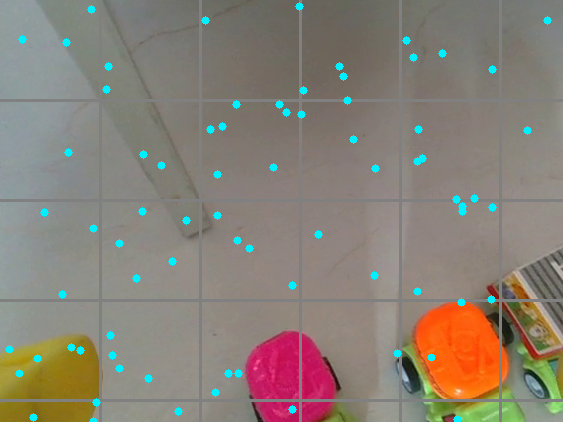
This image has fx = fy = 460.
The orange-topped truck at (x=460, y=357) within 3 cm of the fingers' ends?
no

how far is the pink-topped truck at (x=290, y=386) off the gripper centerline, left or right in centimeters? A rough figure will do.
left: 1 cm

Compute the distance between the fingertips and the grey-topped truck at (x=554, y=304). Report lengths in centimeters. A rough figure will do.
10 cm

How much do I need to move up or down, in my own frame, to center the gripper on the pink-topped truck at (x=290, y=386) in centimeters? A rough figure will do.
down: 4 cm

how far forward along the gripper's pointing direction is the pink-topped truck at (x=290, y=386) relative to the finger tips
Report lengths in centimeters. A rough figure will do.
3 cm

